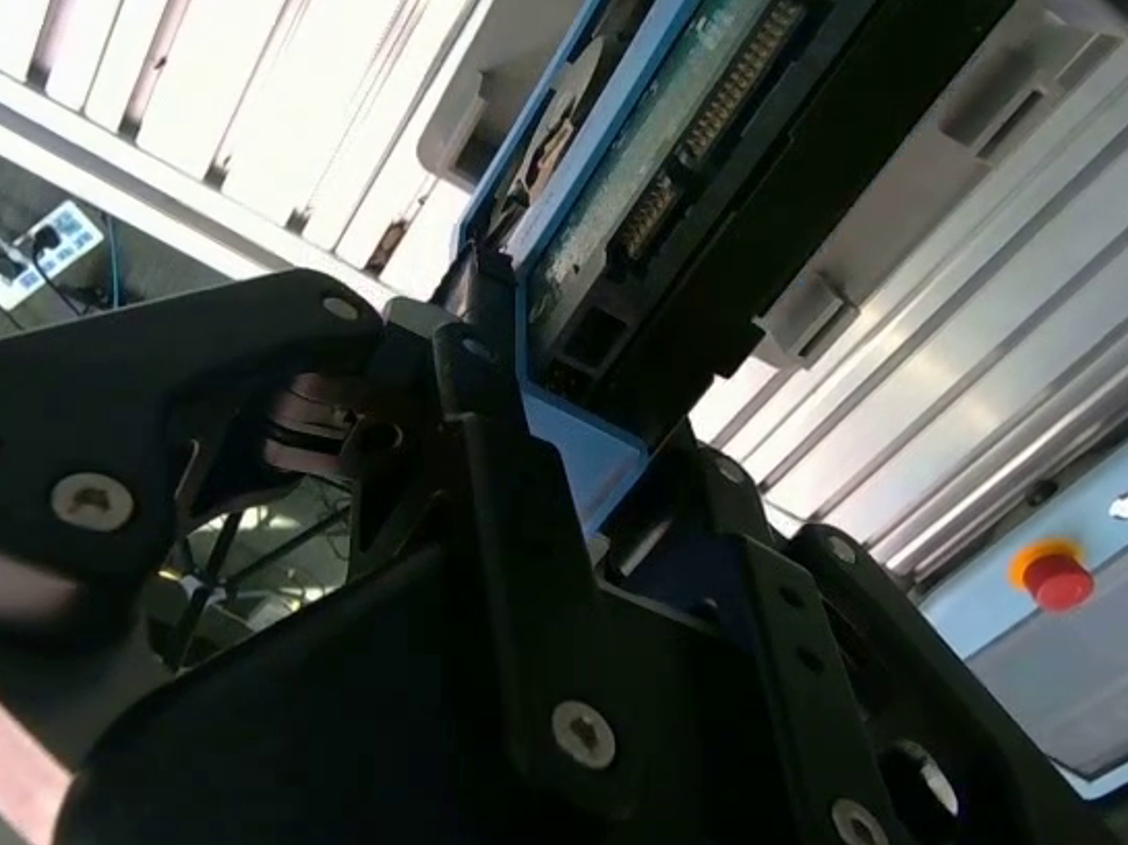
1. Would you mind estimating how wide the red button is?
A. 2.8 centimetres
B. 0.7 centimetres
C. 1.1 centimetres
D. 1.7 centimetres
A
